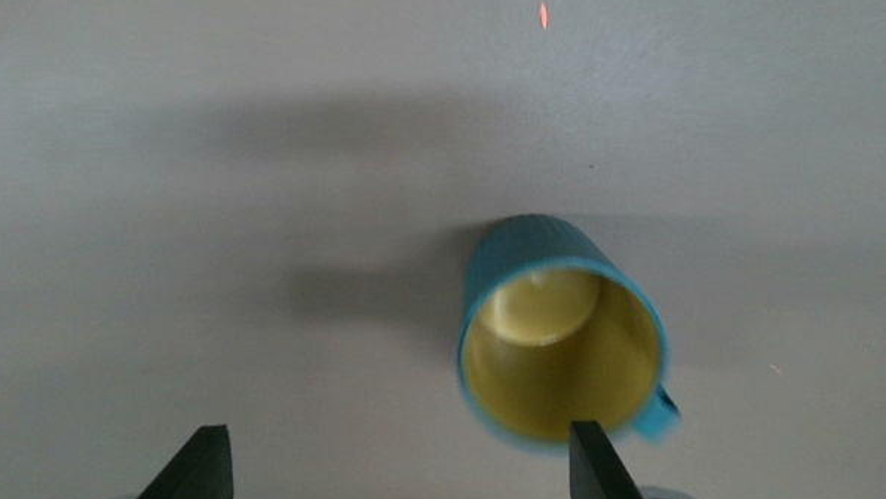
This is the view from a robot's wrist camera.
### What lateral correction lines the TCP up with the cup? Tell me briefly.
About 79 mm to the right, I think.

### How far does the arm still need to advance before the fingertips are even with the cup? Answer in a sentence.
That'd be 145 mm.

